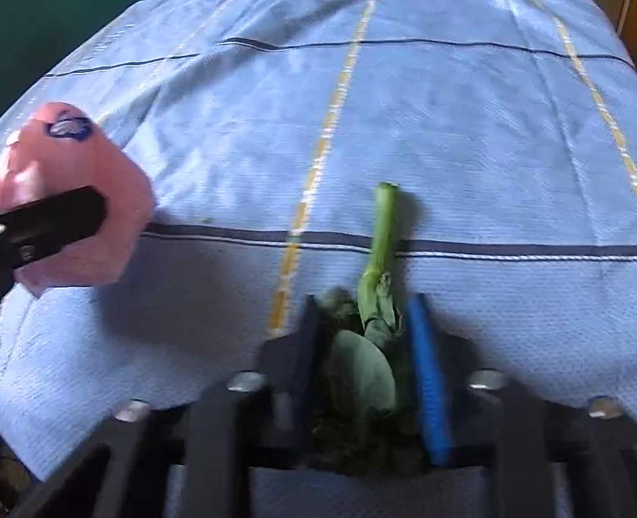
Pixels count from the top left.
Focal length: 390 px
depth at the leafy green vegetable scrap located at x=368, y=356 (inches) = 4
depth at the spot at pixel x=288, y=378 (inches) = 3
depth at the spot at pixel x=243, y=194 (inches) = 7
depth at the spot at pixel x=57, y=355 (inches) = 5
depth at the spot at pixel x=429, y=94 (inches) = 8
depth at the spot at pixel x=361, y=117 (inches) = 7
